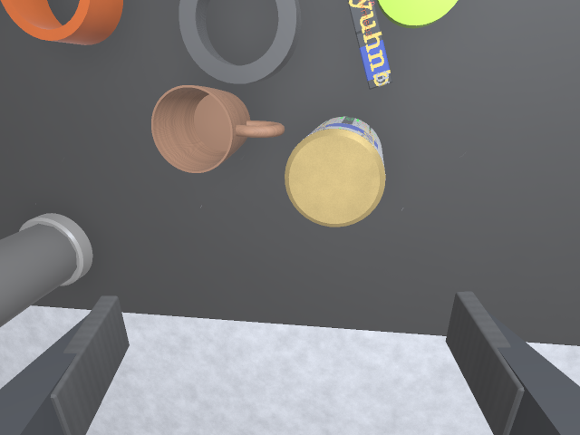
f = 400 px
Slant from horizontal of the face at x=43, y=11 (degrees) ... 90°
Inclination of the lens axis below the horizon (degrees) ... 68°
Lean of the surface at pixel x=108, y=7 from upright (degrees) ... 0°
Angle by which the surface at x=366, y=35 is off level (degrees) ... 0°
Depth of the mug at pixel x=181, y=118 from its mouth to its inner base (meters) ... 0.071 m
